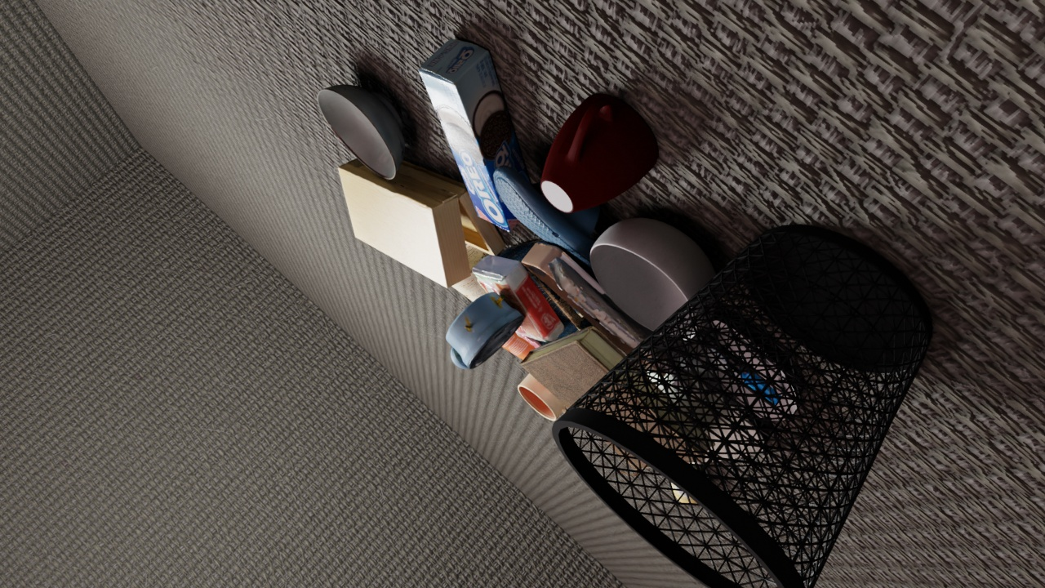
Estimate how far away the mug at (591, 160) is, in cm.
65.3
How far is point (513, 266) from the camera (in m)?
0.958
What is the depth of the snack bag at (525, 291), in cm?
91.4
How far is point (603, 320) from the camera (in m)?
0.801
